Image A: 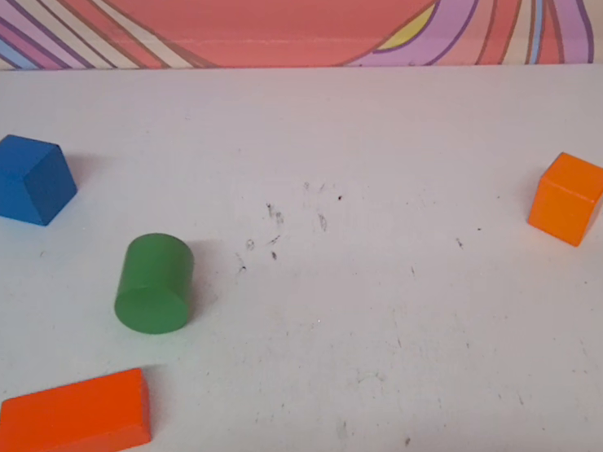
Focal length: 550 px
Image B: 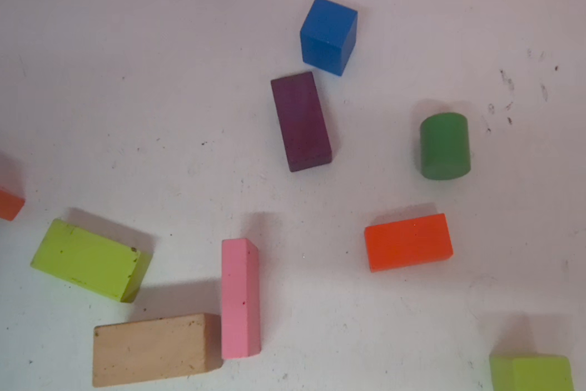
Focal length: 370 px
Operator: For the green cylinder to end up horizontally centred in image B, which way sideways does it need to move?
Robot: left
